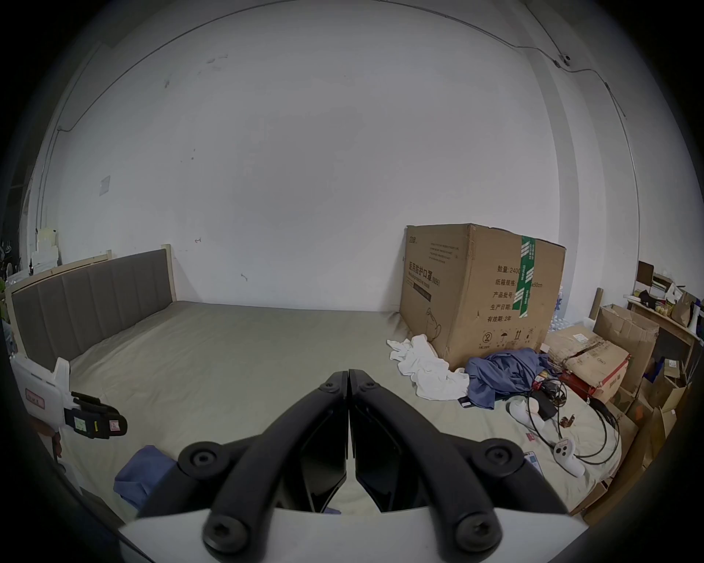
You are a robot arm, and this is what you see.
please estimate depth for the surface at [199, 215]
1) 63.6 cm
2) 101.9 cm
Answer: 2
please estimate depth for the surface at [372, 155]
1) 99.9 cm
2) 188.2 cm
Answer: 1
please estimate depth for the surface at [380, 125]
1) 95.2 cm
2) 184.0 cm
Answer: 1
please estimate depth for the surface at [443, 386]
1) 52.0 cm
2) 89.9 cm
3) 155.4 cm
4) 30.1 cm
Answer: 1
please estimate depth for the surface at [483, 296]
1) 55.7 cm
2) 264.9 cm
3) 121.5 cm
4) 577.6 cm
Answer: 1
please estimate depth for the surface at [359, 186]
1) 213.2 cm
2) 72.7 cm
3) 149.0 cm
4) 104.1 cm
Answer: 4
